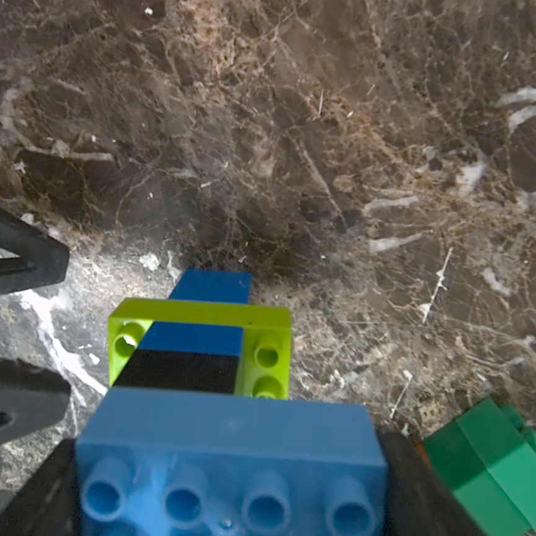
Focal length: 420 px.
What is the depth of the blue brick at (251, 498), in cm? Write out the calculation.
Actual span ≈ 6.0 cm
Opposite edges: (81, 485), (384, 509)
Span in the image = √((384 - 81)² + (509 - 485)²) = 304 px
Distance = focal length · actual span / span in the image = 420 · 6.0 / 304 = 8.3 cm
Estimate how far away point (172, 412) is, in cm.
9.6
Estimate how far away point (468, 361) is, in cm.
19.6
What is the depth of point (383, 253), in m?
0.190
